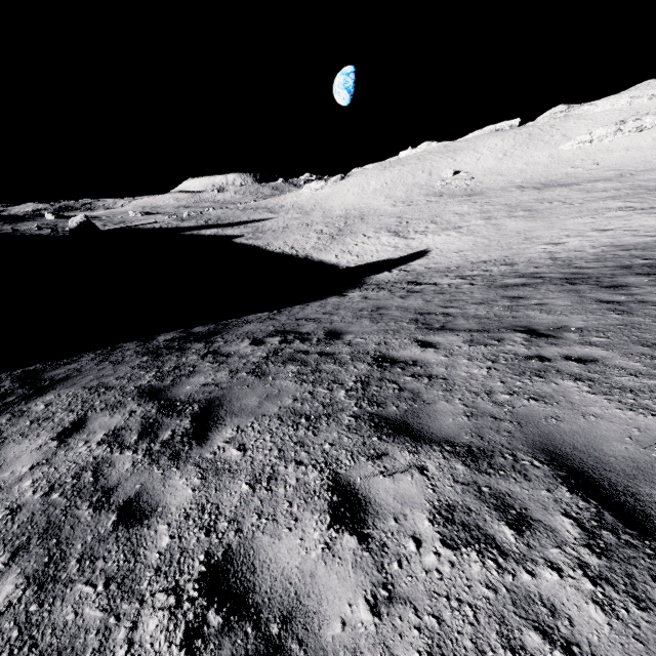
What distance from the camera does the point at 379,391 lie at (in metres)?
4.63

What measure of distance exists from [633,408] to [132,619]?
4819mm

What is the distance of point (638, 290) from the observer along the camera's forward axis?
27.1 feet

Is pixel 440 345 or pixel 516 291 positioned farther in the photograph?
pixel 516 291

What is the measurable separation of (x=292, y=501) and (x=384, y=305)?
9.80m

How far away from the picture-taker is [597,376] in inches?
165

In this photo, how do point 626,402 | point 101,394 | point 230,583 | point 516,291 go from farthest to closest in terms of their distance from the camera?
1. point 516,291
2. point 101,394
3. point 626,402
4. point 230,583

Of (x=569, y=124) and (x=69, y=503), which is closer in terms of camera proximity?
(x=69, y=503)

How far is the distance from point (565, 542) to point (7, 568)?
13.7 feet

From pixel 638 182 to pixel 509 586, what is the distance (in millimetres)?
49643

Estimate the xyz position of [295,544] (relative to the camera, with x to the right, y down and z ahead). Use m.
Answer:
(-0.24, 1.64, 2.48)

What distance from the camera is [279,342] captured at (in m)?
7.84

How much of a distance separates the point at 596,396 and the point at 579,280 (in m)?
8.76

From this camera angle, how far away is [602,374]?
4227 mm

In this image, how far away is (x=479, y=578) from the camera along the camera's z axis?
6.80 ft

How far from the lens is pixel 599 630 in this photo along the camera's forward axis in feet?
5.74

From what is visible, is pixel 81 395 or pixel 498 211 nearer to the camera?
pixel 81 395

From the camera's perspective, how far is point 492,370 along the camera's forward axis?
4.81 metres

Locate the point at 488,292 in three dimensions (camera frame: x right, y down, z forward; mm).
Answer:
(5479, -1208, 11203)

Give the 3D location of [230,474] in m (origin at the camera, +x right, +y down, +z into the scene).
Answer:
(-0.99, 1.47, 3.30)

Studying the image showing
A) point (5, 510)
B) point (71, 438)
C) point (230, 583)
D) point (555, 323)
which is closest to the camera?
point (230, 583)

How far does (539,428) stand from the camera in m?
3.35

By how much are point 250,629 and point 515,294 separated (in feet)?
34.7
